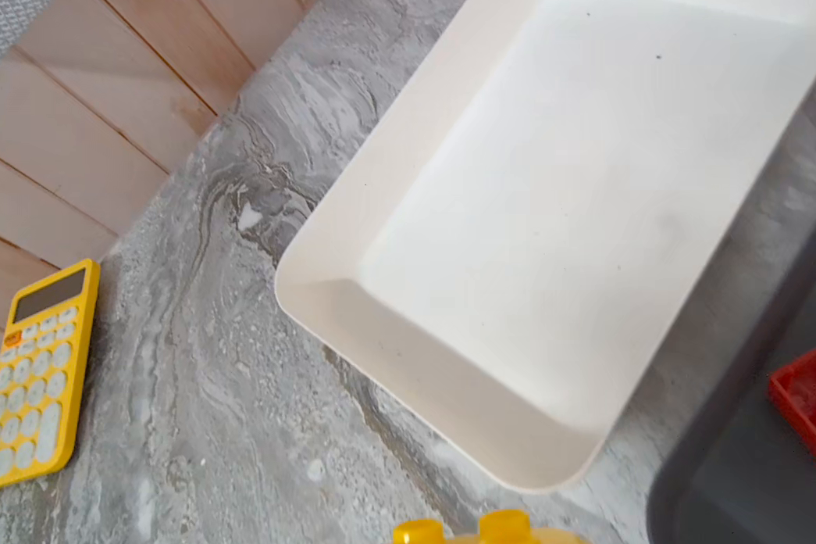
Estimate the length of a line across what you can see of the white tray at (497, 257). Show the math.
True span ≈ 18.1 cm
Edge pixels: (425, 58), (723, 233)
Span in pixels = √((723 − 425)² + (233 − 58)²) = 346 px
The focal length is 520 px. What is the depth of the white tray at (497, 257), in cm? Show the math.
Distance = focal length × true span ÷ span in pixels = 520 × 18.1 ÷ 346 = 27.2 cm
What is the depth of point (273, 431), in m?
0.288
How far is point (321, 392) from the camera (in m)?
0.286
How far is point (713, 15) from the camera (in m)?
0.283
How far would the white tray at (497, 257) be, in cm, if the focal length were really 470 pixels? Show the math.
Distance = focal length × true span ÷ span in pixels = 470 × 18.1 ÷ 346 = 24.6 cm
